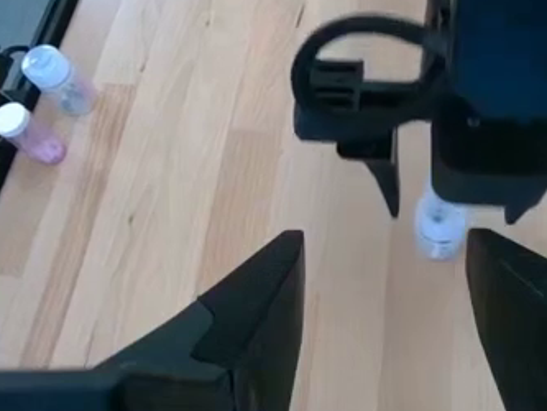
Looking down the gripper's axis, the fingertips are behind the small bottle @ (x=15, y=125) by 287 mm.
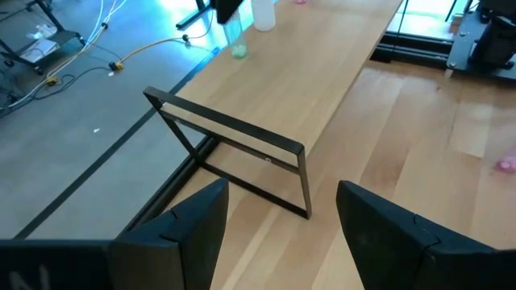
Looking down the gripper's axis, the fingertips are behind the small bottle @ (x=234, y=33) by 283 mm.
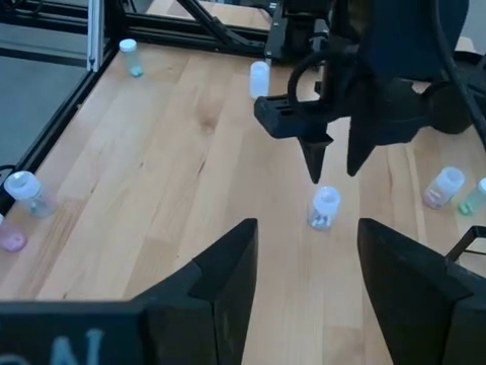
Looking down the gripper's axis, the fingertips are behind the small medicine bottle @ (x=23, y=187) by 261 mm.
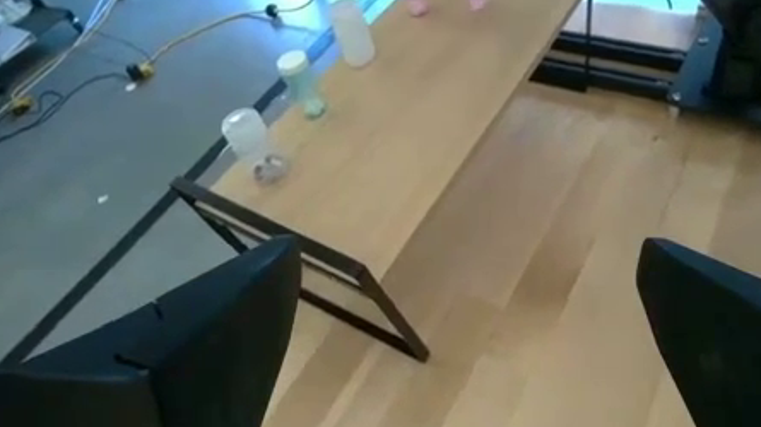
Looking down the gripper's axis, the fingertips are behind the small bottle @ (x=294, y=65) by 384 mm.
